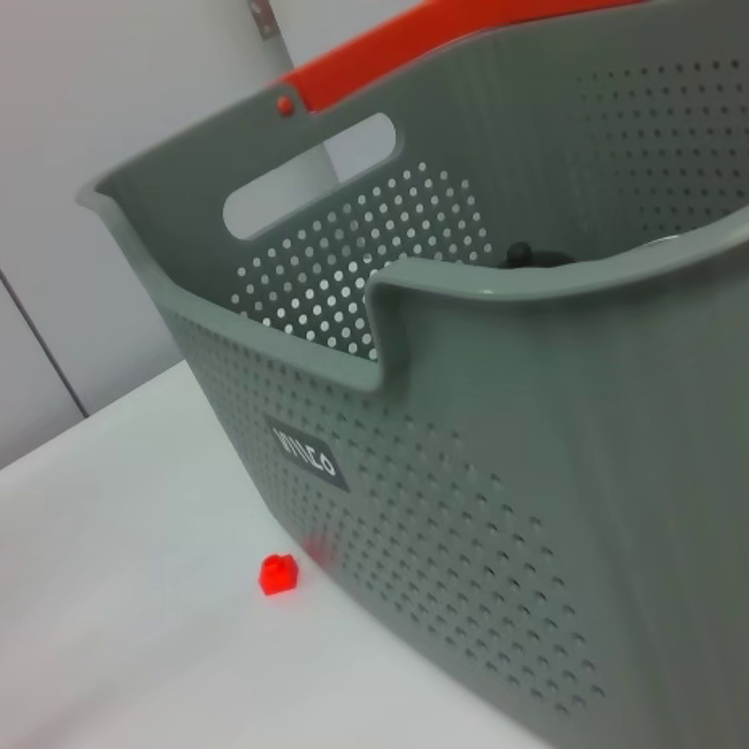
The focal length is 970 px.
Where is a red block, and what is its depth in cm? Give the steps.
Location: (276, 575)
Edges: (279, 554), (279, 594)
Apparent size = 594 − 554 = 40 px
Physical size ≈ 1.9 cm
Distance = focal length × physical size / apparent size = 970 × 1.9 / 40 = 46.1 cm
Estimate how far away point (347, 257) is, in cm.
52.7
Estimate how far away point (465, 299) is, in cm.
19.1
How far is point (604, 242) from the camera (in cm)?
54.0
